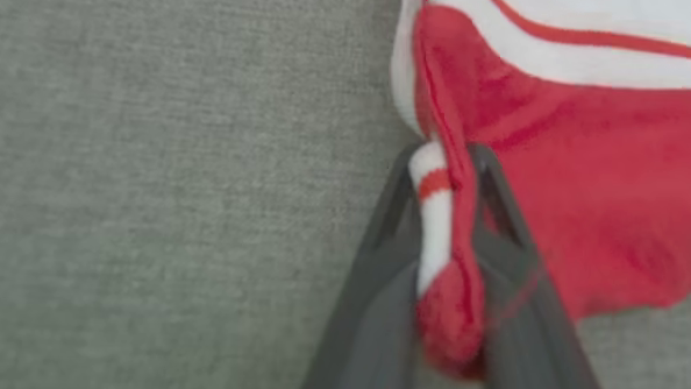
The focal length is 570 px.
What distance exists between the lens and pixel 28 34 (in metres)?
0.133

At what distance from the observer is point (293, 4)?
5.49 inches

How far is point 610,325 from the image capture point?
11.0 cm

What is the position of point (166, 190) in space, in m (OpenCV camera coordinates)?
(-0.033, -0.001, 0.118)

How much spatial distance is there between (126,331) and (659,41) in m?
0.128

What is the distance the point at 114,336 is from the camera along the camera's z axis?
0.107 metres

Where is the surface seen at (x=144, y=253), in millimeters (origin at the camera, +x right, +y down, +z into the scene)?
(-35, 10, 113)

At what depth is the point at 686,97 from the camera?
0.121 m

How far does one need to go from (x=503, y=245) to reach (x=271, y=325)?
1.84 inches

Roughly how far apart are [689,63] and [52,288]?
141 millimetres

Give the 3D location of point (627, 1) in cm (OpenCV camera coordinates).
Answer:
(7.0, -4.8, 12.9)

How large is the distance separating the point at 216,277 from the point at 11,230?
0.037m

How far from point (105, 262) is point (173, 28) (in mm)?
54

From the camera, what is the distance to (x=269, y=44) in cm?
13.4

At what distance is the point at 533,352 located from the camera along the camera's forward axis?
2.63 inches

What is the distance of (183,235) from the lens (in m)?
0.114

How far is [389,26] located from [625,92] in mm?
58

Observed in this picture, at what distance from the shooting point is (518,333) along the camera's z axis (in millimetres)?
69
